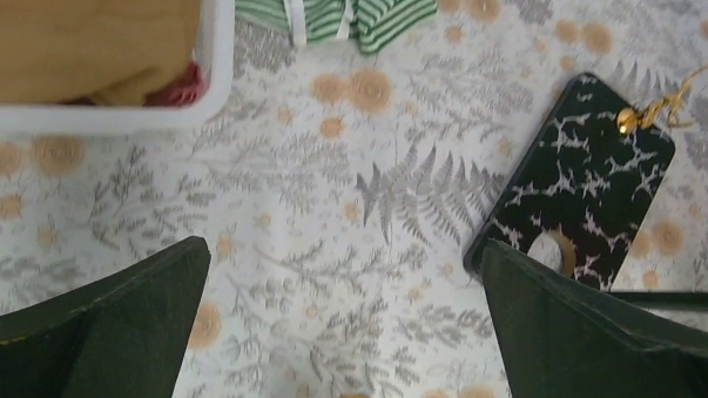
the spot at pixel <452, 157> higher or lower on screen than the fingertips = higher
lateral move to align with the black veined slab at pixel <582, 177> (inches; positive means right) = +9.5
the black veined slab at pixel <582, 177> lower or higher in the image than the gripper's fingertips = higher
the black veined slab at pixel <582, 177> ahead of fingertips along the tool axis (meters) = 0.224
